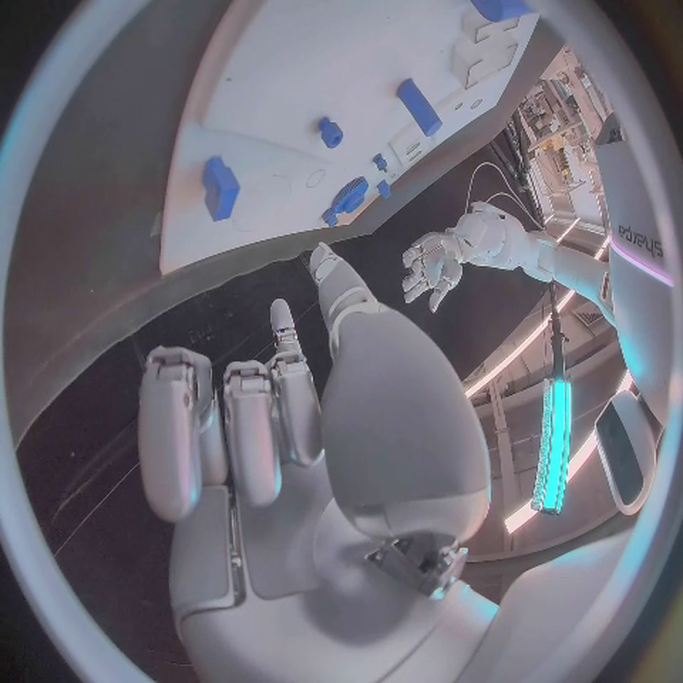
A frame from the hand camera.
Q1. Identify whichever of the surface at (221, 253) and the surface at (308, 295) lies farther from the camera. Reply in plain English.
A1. The surface at (308, 295) is further away.

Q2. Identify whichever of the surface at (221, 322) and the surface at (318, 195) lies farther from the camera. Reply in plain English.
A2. The surface at (221, 322) is further away.

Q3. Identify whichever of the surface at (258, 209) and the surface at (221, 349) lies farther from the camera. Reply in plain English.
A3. The surface at (221, 349) is further away.

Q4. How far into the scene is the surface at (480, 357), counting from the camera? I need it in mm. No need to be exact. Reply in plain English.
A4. Its depth is about 1199 millimetres.

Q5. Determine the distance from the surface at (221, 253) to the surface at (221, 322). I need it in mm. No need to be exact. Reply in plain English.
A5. The distance is about 583 millimetres.

